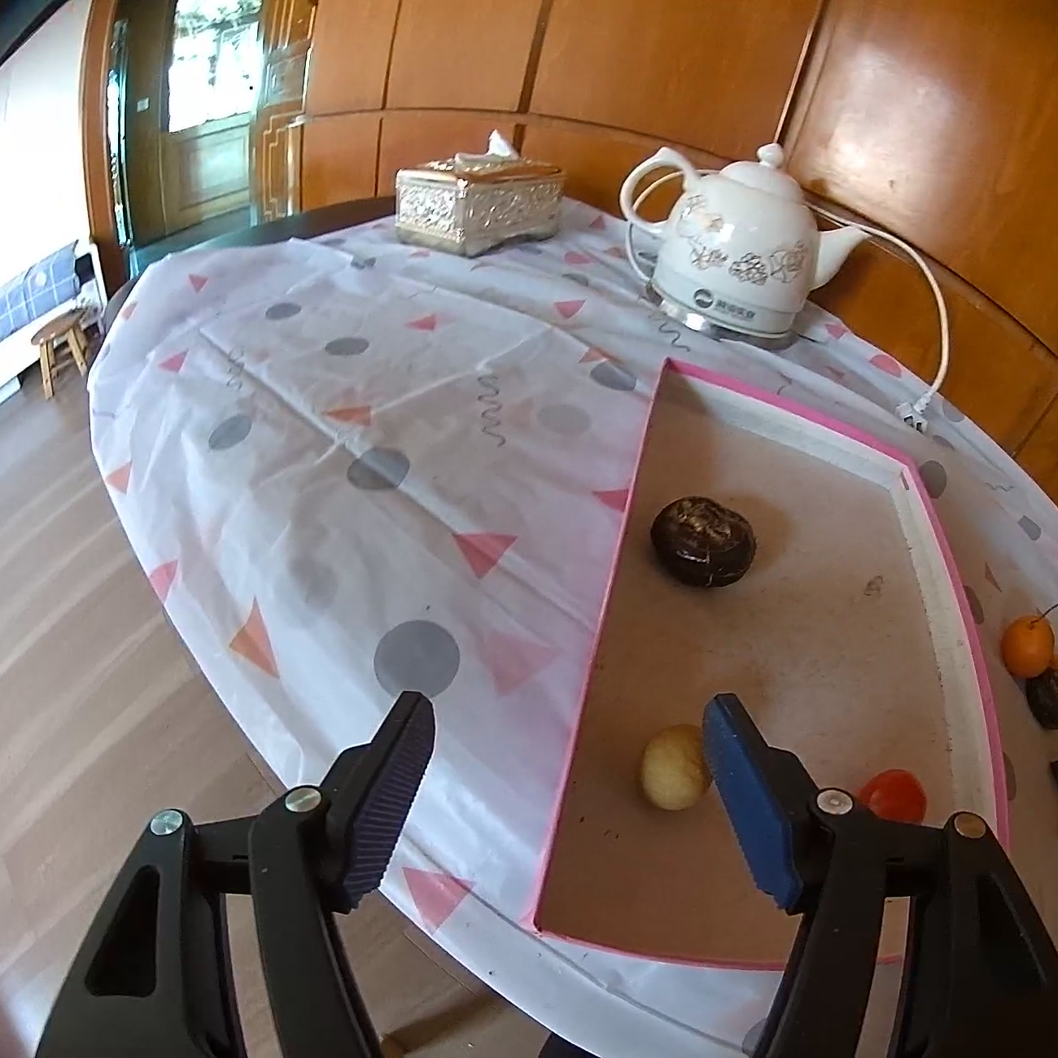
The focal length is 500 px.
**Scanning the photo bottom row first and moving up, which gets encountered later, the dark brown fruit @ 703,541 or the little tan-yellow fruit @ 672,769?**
The dark brown fruit

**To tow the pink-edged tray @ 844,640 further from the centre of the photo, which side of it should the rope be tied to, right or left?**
Right

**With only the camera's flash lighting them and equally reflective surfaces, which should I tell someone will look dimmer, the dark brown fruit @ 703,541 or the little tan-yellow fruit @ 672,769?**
The dark brown fruit

